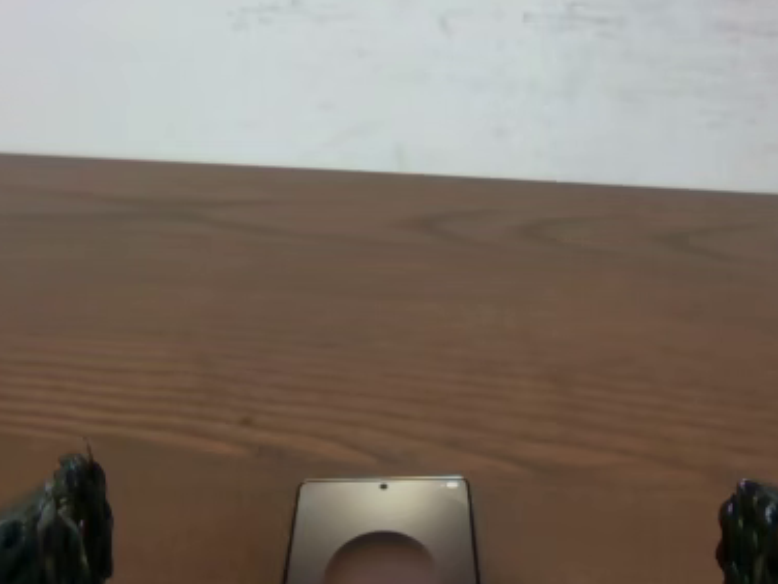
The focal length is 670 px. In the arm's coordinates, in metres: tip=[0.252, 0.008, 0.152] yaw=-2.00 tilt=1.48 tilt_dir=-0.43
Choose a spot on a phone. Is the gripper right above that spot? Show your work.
Phone: at (381, 560)
Spot straight below the gripper: below the image
Error right in the image: about -0.013 m
Error up in the image: about 0.113 m
Image right, in the arm's axes = (cos(yaw), sin(yaw)) = (cos(-2.00), sin(-2.00)) = (-0.416, -0.909)
Image up, in the arm's axes = (-sin(yaw), cos(yaw)) = (0.909, -0.416)
Move = error right * image right + error up * image up = -0.013 * (-0.416, -0.909) + 0.113 * (0.909, -0.416) = (0.108, -0.035) m
Goal = tip + move = (0.252, 0.008) + (0.108, -0.035) = (0.360, -0.027) m
Length of the move = sqrt(0.108^2 + (-0.035)^2) = 0.114 m
Lined up (within 0.02 m)? 0.114 >= 0.02, so no
